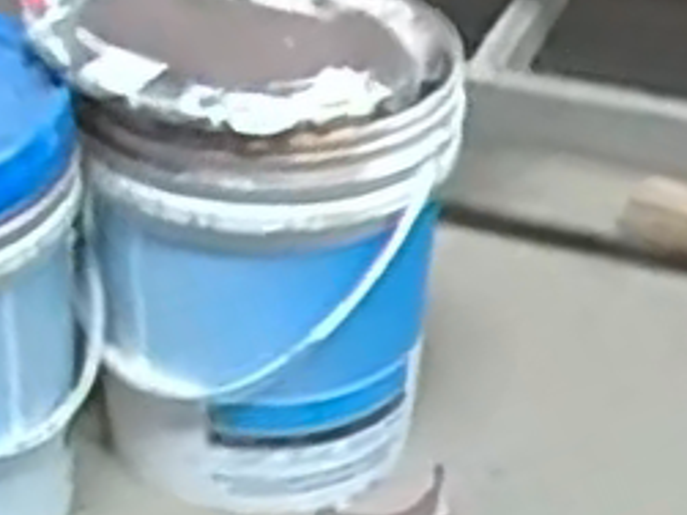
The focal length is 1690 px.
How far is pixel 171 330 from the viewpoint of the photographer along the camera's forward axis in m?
1.336

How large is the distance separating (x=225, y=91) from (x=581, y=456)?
51.2cm

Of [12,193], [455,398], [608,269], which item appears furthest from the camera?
[608,269]

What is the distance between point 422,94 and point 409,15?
0.133 metres

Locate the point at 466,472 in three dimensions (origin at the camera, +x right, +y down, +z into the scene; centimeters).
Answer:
(10.7, 18.7, 146.8)

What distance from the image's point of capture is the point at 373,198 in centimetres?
125.5

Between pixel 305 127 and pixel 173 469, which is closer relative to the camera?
pixel 305 127

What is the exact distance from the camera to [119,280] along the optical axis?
134.8 cm

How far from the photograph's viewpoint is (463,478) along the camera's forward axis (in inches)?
57.50

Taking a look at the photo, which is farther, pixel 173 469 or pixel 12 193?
pixel 173 469

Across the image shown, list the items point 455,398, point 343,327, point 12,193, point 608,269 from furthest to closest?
point 608,269 → point 455,398 → point 343,327 → point 12,193

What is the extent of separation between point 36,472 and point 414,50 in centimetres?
45.0

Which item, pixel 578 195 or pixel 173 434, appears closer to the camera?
pixel 173 434

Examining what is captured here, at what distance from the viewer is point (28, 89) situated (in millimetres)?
1273

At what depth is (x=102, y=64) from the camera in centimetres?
126.2

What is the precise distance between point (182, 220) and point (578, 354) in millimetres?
533

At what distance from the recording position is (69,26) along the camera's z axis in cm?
129.3

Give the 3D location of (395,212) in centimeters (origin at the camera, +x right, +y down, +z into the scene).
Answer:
(3.9, -3.4, 126.6)

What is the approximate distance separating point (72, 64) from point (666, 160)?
73.9 centimetres

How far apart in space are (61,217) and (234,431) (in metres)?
0.258

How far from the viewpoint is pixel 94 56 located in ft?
4.148

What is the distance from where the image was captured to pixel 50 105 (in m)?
1.244

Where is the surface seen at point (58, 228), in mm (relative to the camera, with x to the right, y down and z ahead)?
(-208, -21, 1226)
